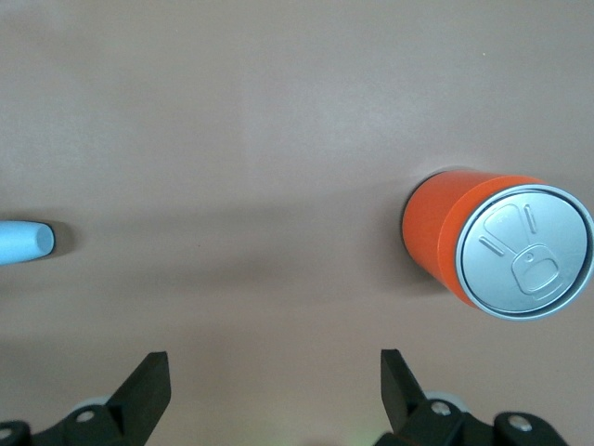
point x=395, y=281 distance from lens (millimetres)	636
true distance point x=418, y=84 to point x=395, y=281 (millimetres)	332
camera depth of point x=205, y=308 (millimetres)	653
